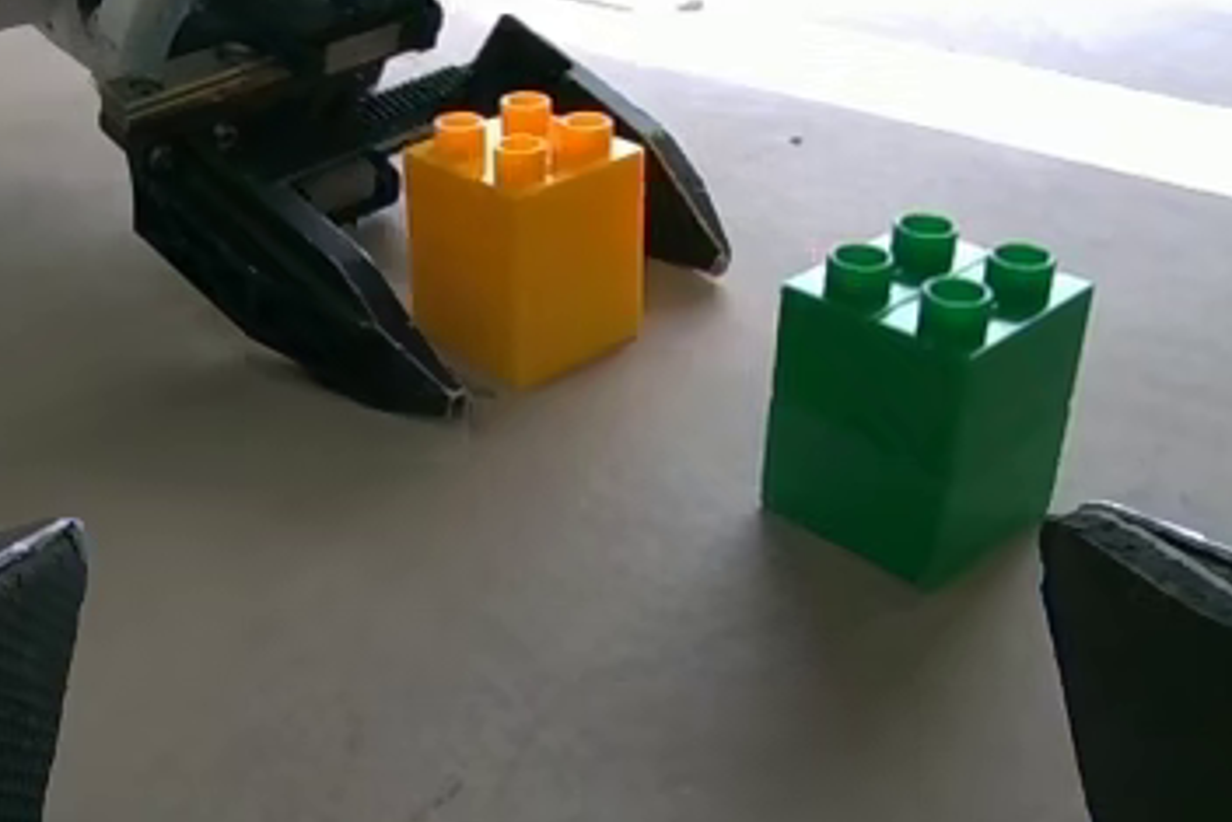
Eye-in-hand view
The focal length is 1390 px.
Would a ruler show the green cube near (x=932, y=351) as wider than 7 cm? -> no
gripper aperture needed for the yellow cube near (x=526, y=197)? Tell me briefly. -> About 4 cm, judging by the image.
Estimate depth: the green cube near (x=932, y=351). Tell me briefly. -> About 19 cm from the camera.
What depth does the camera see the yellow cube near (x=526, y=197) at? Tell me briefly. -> Roughly 24 cm from the viewpoint.
